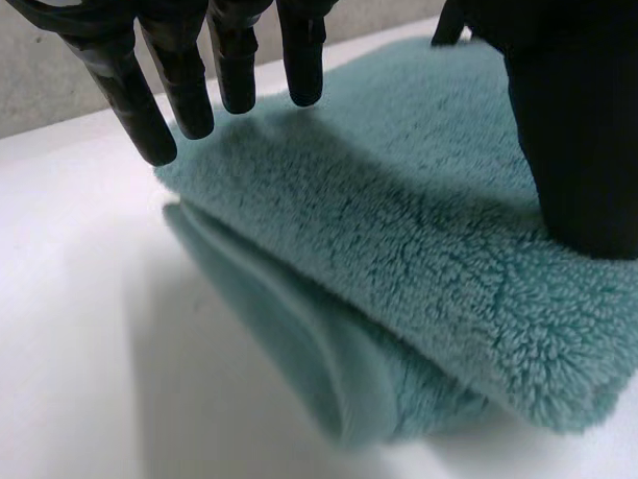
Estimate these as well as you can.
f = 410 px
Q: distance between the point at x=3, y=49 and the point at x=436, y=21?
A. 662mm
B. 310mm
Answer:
A
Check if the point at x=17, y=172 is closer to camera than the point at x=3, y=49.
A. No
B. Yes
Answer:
B
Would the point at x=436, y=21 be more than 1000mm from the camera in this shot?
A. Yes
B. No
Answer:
B
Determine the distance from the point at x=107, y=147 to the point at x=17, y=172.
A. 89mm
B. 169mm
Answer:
A
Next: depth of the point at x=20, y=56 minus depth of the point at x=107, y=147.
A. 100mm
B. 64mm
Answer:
A
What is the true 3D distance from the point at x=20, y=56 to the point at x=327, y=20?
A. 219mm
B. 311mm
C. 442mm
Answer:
C
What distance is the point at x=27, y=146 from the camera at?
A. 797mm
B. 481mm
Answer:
B
